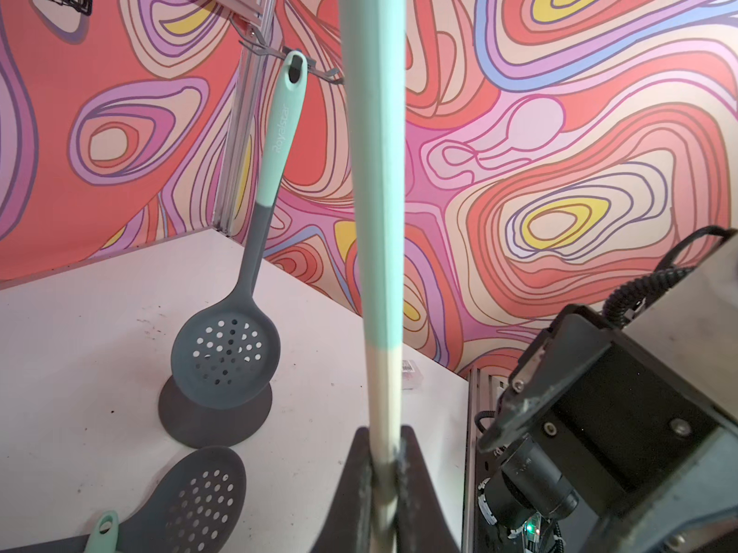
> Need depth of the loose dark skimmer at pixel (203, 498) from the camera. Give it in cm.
32 centimetres
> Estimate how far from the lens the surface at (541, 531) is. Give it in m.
0.45 metres
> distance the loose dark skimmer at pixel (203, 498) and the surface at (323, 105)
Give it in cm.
67 centimetres
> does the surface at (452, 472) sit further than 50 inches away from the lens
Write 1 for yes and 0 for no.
0
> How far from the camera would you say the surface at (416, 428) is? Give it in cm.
53 centimetres
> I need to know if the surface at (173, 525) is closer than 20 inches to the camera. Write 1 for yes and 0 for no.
1
